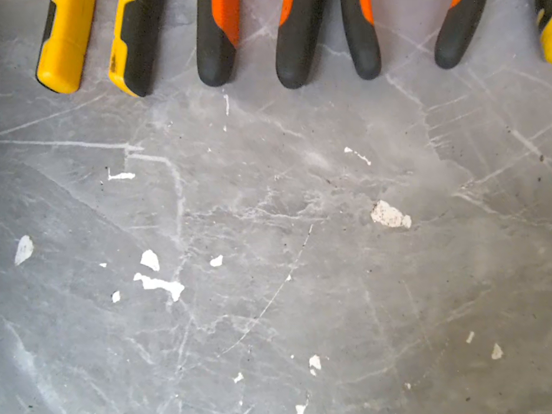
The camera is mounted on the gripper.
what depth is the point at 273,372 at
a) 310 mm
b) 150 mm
b) 150 mm
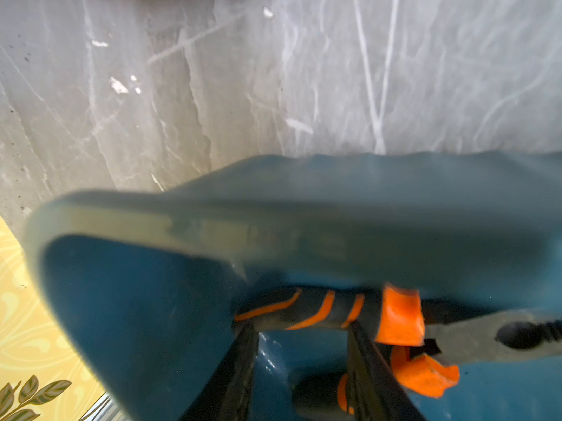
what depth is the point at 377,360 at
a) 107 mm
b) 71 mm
b) 71 mm
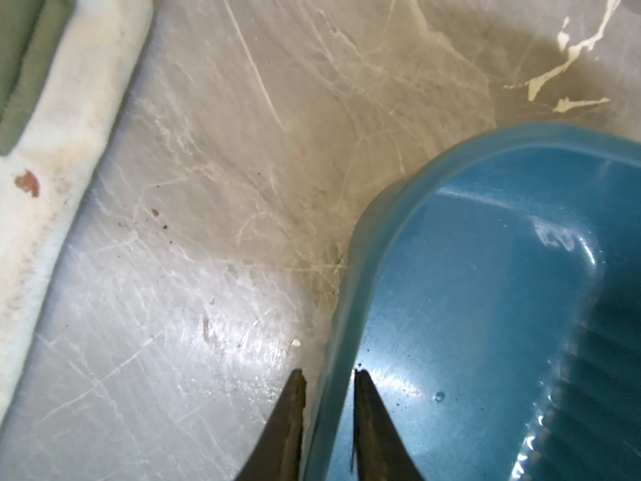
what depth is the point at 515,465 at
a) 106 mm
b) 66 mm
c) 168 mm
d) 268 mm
c) 168 mm
